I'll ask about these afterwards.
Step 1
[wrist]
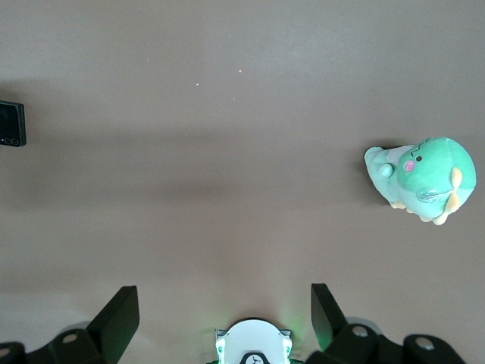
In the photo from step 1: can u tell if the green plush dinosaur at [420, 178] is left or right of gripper right
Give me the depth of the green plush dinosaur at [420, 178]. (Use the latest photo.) around 42.3 cm
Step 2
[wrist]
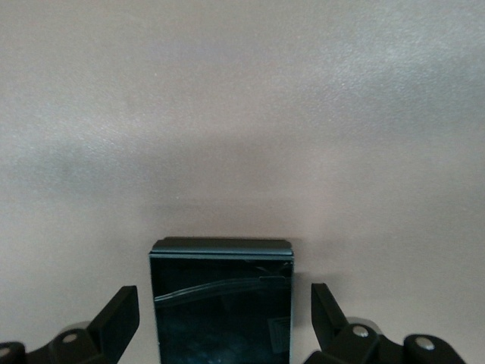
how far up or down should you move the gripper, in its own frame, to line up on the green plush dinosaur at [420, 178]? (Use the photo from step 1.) up 3.6 cm
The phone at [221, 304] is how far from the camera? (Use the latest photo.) around 14.4 cm
